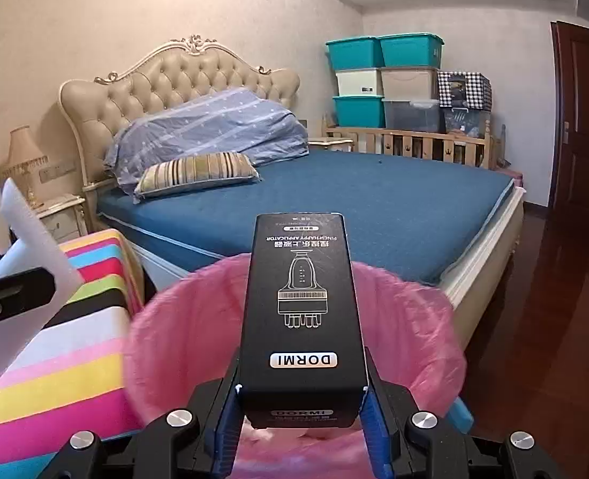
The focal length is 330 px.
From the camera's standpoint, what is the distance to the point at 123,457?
0.059 meters

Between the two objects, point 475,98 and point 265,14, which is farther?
point 265,14

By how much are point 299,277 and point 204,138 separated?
1783 millimetres

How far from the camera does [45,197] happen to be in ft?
5.229

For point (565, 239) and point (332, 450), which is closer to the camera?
point (332, 450)

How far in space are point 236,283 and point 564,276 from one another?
2.299 meters

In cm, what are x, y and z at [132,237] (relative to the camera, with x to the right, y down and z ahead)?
(-71.3, -2.2, 133.5)

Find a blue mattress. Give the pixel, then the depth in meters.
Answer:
(353,207), 0.973 meters

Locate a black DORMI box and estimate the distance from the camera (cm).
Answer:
(302, 308), 10.8 cm

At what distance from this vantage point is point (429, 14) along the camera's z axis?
2.880 m

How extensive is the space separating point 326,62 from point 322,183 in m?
2.490

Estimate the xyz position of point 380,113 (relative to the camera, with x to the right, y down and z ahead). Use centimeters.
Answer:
(80.5, -121.4, 292.5)

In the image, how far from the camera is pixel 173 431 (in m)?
0.065

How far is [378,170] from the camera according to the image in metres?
1.560

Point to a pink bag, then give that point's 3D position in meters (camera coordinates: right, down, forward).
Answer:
[412, 330], at (0.085, 0.064, 0.220)

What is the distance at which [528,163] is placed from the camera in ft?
8.940

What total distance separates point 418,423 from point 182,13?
275.6 cm

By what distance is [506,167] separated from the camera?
2.879 meters

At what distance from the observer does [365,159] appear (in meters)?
1.895

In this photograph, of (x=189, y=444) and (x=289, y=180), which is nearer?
(x=189, y=444)
